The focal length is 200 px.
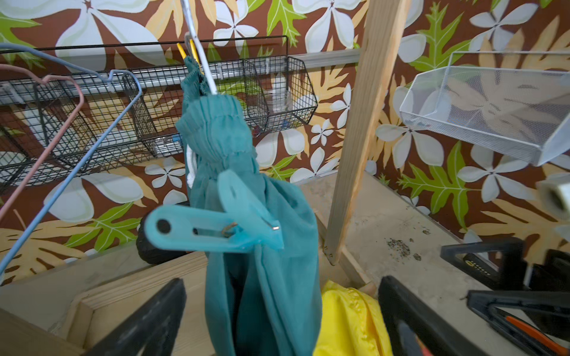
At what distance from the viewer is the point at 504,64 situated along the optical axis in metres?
0.422

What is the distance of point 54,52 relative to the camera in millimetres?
341

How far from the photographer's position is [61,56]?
0.347 meters

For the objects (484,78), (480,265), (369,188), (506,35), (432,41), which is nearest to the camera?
(480,265)

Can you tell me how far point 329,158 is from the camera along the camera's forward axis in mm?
800

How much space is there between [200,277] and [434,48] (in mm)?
812

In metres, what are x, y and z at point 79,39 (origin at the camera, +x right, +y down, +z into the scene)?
(-0.355, -0.222, 0.346)

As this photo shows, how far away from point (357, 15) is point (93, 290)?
884 mm

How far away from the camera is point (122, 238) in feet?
1.891

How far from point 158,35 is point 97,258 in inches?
21.24

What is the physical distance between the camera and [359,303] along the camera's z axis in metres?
0.280

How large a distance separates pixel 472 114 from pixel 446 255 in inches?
16.79

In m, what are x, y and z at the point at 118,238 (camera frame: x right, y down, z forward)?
(-0.473, 0.168, 0.571)

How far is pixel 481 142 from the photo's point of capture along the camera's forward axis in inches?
15.12

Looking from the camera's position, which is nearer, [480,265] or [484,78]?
[480,265]

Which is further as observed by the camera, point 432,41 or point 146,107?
point 432,41

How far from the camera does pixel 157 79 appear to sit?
40.2 centimetres
